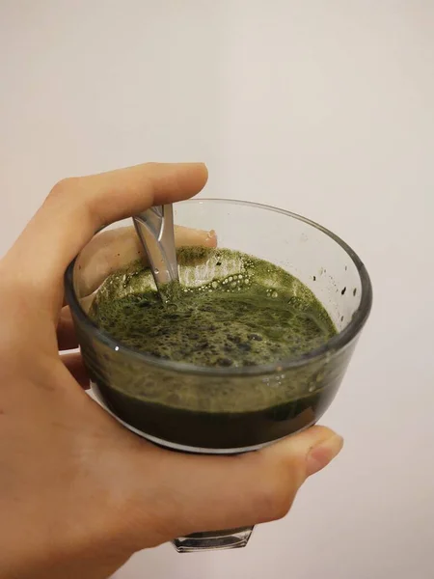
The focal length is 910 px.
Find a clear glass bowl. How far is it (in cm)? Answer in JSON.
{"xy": [225, 390], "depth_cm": 25.7}
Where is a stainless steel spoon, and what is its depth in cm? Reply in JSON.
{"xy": [159, 243], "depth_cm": 32.9}
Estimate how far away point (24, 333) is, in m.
0.278
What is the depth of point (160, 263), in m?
0.332
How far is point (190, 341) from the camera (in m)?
0.301
